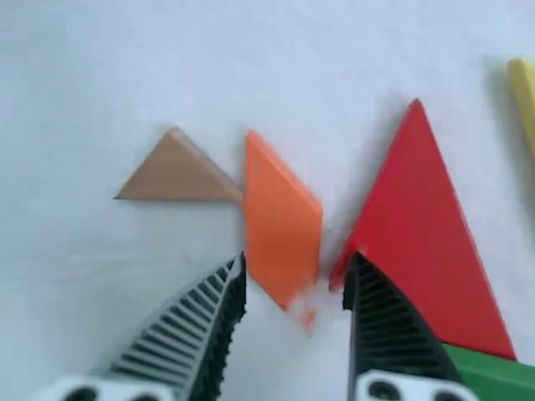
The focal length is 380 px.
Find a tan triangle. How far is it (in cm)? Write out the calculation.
Location: (175, 172)
Edges: (178, 201), (180, 130)
Size in the image = √((180 − 178)² + (201 − 130)²) = 71 px
Real size ≈ 2.6 cm
Distance from the camera = focal length × real size / size in the image = 380 × 2.6 / 71 = 13.9 cm
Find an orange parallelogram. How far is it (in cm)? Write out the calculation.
Location: (281, 221)
Edges: (282, 160), (282, 309)
Size in the image = 309 − 160 = 149 px
Real size ≈ 5.7 cm
Distance from the camera = focal length × real size / size in the image = 380 × 5.7 / 149 = 14.5 cm
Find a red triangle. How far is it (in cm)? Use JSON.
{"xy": [426, 242], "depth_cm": 12.8}
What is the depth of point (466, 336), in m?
0.134
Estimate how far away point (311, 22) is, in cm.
12.0
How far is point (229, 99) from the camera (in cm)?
13.1
